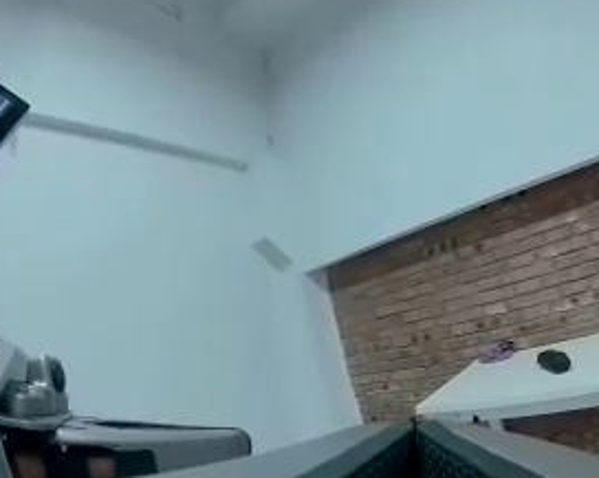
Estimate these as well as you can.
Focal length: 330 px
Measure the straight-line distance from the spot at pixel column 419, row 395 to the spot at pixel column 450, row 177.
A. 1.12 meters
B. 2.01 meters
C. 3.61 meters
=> A
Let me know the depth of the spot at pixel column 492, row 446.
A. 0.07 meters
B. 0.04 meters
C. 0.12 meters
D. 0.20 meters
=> A
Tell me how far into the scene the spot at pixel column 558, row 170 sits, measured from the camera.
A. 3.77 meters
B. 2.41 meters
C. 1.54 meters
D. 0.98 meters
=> D
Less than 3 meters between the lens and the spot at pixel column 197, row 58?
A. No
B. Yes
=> B
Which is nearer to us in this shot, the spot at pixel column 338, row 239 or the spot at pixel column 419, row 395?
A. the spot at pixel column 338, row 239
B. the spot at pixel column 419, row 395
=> B
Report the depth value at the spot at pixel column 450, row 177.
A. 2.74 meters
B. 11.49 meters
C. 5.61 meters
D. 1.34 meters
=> D
